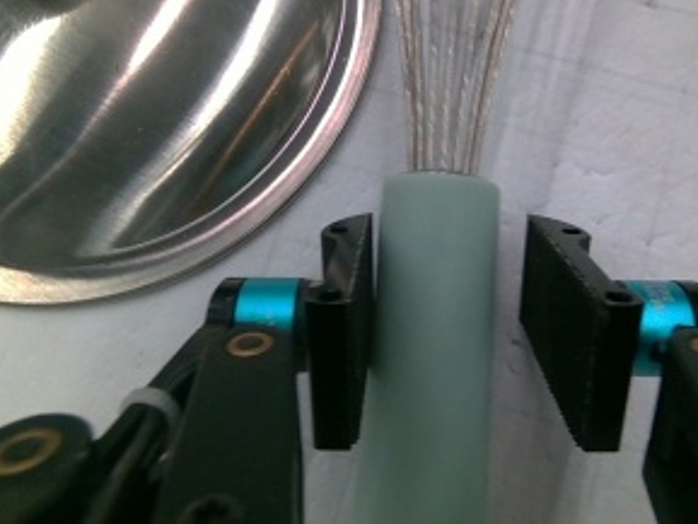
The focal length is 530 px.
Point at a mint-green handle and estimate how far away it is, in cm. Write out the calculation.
Pixel: (421, 472)
Endpoints: (374, 347), (490, 352)
Apparent size = √((490 - 374)² + (352 - 347)²) = 116 px
Actual size ≈ 1.8 cm
Distance from the camera = focal length · actual size / apparent size = 530 · 1.8 / 116 = 8.2 cm
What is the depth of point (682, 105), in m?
0.118
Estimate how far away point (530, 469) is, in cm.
10.6
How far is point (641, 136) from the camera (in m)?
0.117
